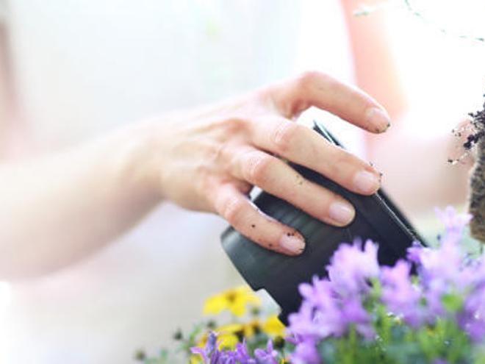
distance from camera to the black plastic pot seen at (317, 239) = 58.9 centimetres
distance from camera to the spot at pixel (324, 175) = 60.5 centimetres
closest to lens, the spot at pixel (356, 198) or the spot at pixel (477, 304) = the spot at pixel (477, 304)
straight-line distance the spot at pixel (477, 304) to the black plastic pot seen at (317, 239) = 16.3 centimetres
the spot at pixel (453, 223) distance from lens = 47.4 centimetres
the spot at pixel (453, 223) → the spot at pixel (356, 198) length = 11.3 centimetres
